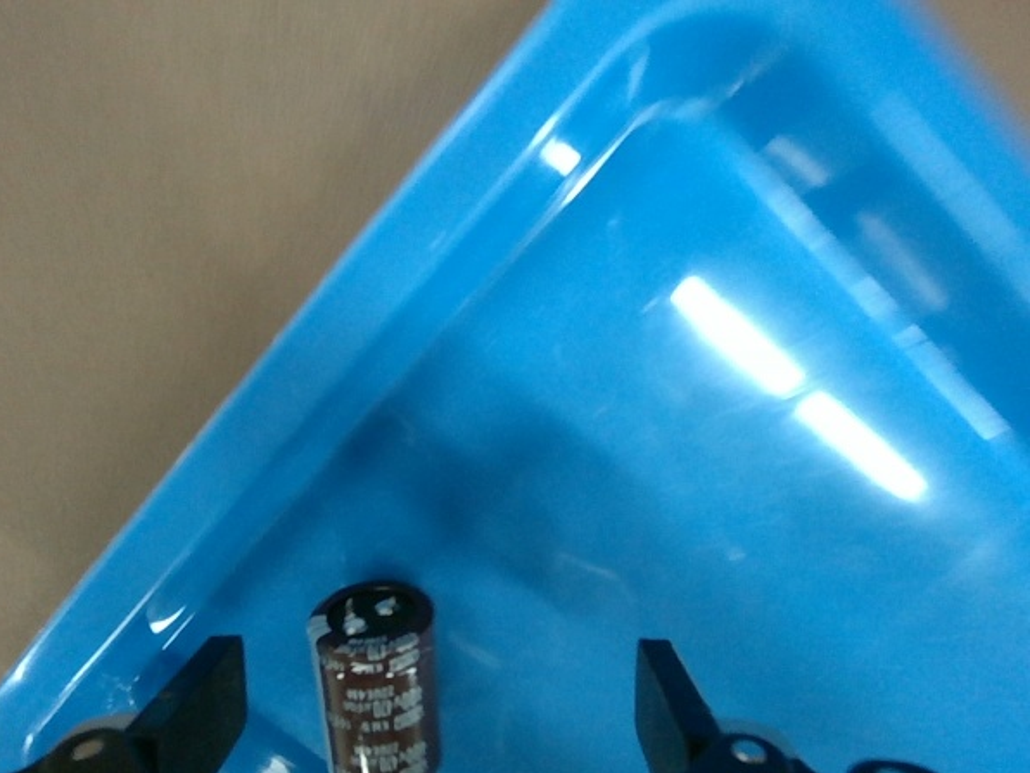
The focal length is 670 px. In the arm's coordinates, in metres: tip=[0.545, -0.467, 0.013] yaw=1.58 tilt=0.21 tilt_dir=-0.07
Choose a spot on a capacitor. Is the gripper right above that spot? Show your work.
Capacitor: at (370, 630)
Spot straight below the gripper: (440, 675)
Offset right in the picture ≈ -0.015 m
Offset up in the picture ≈ 0.017 m
Picture right, in the arm's axes = (cos(yaw), sin(yaw)) = (cos(1.58), sin(1.58)) = (-0.009, 1.000)
Picture up, in the arm's axes = (-sin(yaw), cos(yaw)) = (-1.000, -0.009)
Move = offset right · picture right + offset up · picture up = -0.015 · (-0.009, 1.000) + 0.017 · (-1.000, -0.009) = (-0.017, -0.015) m
Goal = tip + move = (0.545, -0.467) + (-0.017, -0.015) = (0.528, -0.482) m
Length of the move = √((-0.017)² + (-0.015)²) = 0.023 m
Lined up (within 0.02 m)? 0.023 ≥ 0.02, so no
